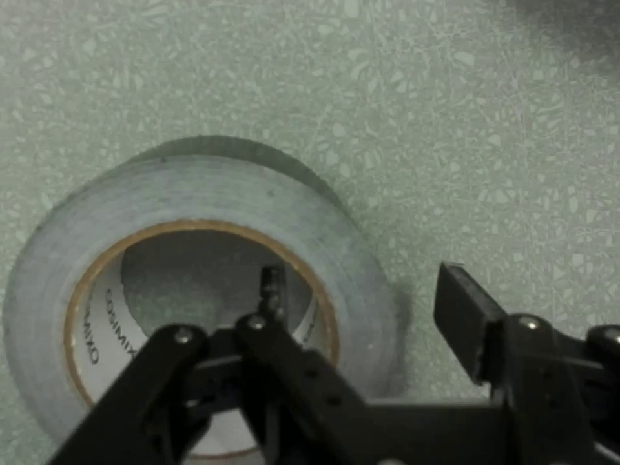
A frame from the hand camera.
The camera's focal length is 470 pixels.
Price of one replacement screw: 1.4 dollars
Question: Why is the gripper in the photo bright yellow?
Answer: The gripper isn't bright yellow; it is black.

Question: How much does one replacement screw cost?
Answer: One replacement screw costs 1.4 dollars.

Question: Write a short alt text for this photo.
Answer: Roll of grey tape beneath a black gripper

Question: What is the distance between the camera and the spot at pixel <261, 325> in cm?
Answer: 12.1cm.

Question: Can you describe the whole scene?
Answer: A roll of grey tape lies flat on a pale, speckled greenish-grey surface. Black gripper parts with visible screws reach in from the bottom of the view, partly covering the roll.

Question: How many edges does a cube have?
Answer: Twelve edges

Question: Figure out whether the spot at pixel <152, 302> or the tape at pixel <205, 187> is nearer the camera.
Answer: The tape at pixel <205, 187>.

